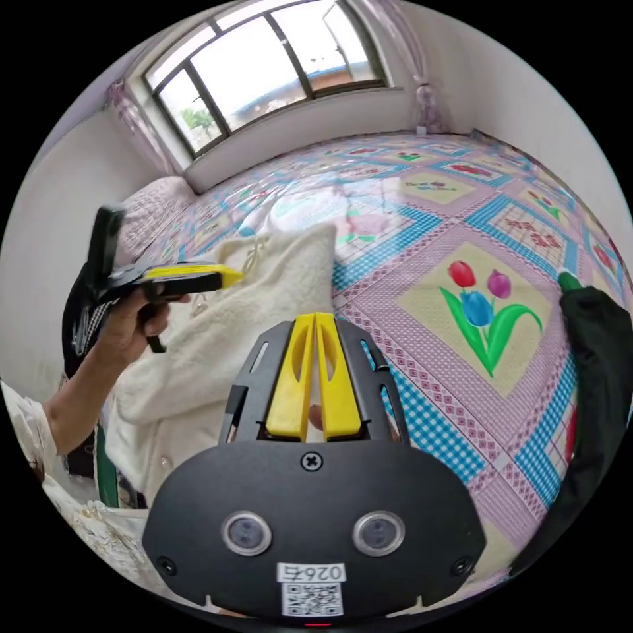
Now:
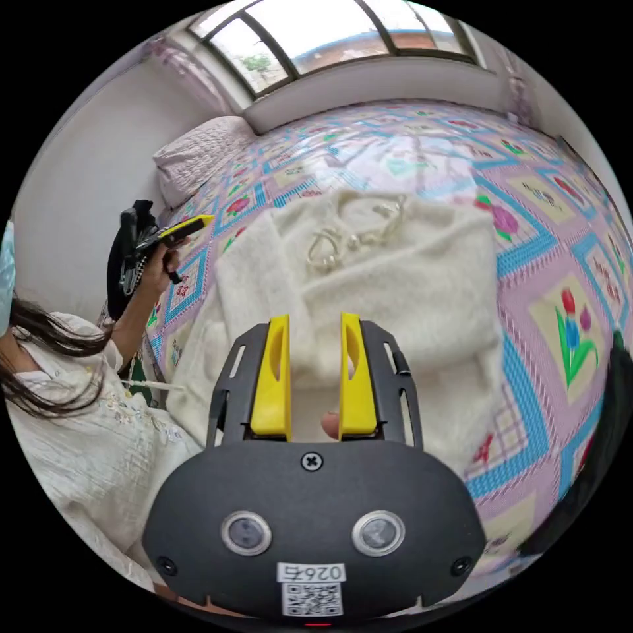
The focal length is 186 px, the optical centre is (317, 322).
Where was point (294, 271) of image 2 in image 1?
[179, 321]
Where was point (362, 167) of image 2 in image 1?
[255, 217]
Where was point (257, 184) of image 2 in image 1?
[182, 245]
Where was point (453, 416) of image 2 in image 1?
hidden
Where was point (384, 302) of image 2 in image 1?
[222, 333]
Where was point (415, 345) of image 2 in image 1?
[232, 366]
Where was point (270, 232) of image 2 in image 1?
hidden
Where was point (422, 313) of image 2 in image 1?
[246, 336]
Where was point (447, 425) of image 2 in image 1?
hidden
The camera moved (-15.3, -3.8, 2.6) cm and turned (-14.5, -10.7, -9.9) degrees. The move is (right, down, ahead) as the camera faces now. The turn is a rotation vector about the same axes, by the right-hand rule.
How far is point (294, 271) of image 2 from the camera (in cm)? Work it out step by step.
Same point in image 1: (179, 321)
Lens distortion: too large to triangulate
Depth by eye: about 29.4 cm
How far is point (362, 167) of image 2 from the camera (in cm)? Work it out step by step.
Same point in image 1: (255, 217)
Lens distortion: too large to triangulate
Depth by eye: about 38.8 cm
